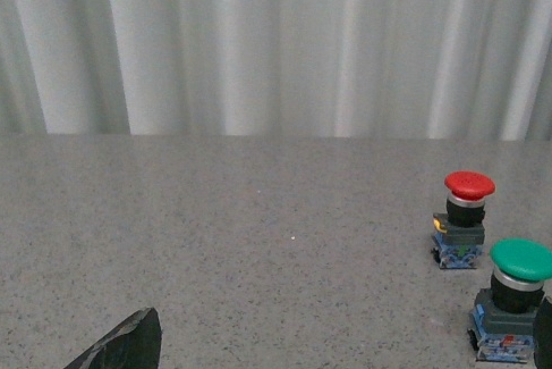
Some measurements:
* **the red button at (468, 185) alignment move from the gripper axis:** Right 12.4 centimeters, then down 8.0 centimeters
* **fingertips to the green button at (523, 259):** 20.2 centimeters
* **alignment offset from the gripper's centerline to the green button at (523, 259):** Right 12.2 centimeters, then down 8.0 centimeters
